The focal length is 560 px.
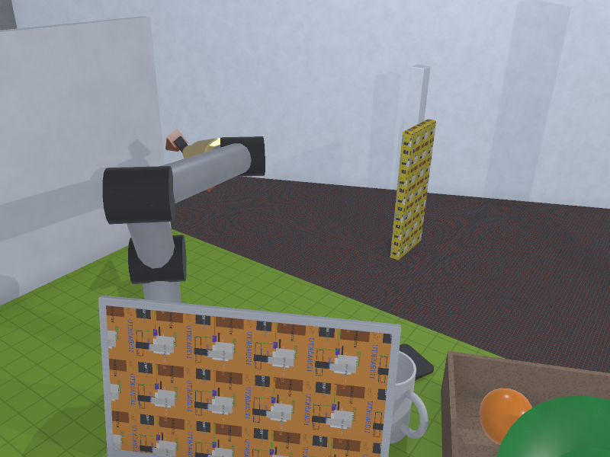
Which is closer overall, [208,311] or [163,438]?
[208,311]

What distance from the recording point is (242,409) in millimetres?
650

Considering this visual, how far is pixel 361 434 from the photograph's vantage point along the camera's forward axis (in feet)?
2.093

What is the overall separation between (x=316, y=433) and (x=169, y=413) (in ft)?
0.581

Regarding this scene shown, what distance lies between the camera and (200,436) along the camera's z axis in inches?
26.29

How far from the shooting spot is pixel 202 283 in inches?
42.11

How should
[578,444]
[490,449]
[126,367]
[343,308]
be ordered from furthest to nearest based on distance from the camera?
[343,308] → [490,449] → [126,367] → [578,444]

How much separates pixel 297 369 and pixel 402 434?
20.7 centimetres

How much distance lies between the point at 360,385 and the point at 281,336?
104 millimetres

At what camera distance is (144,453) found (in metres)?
0.686

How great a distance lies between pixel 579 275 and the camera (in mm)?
2490

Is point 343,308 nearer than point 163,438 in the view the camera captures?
No

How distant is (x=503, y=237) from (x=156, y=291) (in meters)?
2.354

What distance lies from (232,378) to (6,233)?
565mm

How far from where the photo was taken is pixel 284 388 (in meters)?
0.636

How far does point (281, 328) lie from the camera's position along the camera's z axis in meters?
0.617

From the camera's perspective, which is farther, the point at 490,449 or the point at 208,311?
the point at 490,449

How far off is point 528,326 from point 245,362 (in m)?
1.784

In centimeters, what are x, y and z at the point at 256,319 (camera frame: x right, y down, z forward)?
(-5.4, 10.1, 61.8)

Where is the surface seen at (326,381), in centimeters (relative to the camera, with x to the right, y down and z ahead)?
(2.4, 17.3, 62.6)

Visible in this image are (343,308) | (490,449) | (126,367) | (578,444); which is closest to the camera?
(578,444)

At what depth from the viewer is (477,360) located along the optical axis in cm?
77.6

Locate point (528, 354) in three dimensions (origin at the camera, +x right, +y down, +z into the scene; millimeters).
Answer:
(799, 451, 1991)
